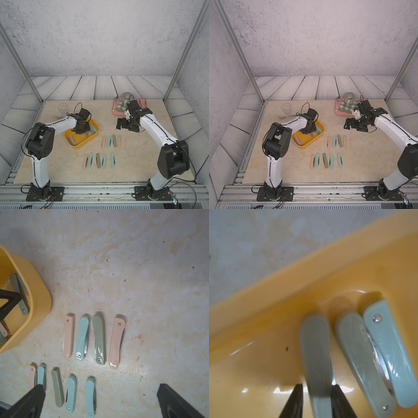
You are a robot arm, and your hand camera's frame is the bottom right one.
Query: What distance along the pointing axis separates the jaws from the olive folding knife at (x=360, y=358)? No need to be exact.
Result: Around 1 cm forward.
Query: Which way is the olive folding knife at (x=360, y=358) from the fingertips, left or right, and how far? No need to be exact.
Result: 4 cm right.
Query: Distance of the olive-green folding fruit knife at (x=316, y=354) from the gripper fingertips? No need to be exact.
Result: The gap is 3 cm.
